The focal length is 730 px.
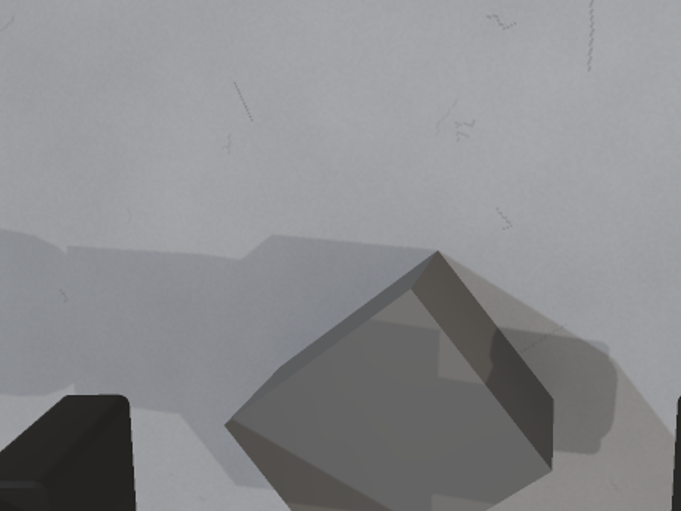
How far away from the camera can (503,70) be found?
12.0 cm

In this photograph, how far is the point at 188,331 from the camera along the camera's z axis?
150 mm

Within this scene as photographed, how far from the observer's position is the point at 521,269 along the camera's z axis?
5.03 inches

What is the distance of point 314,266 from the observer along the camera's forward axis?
13.9cm

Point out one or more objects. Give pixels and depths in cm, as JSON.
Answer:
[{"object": "block", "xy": [399, 423], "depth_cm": 11.4}]

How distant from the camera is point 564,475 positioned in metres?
0.134

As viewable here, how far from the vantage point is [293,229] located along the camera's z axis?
139mm
